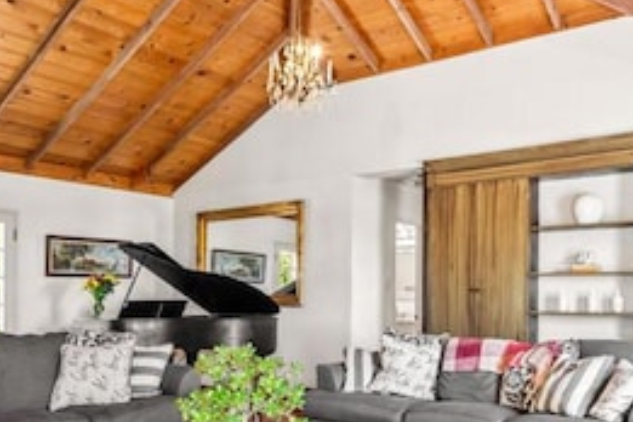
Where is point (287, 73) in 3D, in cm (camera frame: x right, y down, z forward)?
(-15, -82, 432)

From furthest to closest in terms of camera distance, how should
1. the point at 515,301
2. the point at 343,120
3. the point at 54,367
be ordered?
1. the point at 343,120
2. the point at 515,301
3. the point at 54,367

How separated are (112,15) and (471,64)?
2.95 m

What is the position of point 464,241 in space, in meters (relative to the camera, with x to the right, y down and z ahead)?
(1.31, 0.28, 5.74)

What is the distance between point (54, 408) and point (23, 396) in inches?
7.6

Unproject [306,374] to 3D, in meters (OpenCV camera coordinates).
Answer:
(-0.08, 1.75, 6.95)

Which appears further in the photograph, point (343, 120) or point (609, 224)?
point (343, 120)

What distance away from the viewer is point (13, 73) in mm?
5974

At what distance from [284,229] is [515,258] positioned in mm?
2804

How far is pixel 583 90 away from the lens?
17.1 ft

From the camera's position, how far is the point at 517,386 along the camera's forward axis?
4064mm

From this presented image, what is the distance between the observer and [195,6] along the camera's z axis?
5.77 m

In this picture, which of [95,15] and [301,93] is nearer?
[301,93]

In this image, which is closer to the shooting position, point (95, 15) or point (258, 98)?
point (95, 15)

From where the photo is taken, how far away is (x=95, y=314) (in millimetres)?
6962

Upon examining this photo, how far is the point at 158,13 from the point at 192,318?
2.52m

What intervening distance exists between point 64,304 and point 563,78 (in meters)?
5.50

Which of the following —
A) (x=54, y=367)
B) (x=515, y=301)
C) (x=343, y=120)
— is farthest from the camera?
(x=343, y=120)

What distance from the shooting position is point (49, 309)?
23.9ft

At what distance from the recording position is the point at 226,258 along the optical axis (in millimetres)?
7971

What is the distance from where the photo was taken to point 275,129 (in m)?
7.47

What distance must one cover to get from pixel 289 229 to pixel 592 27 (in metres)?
3.60

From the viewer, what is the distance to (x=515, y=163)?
216 inches
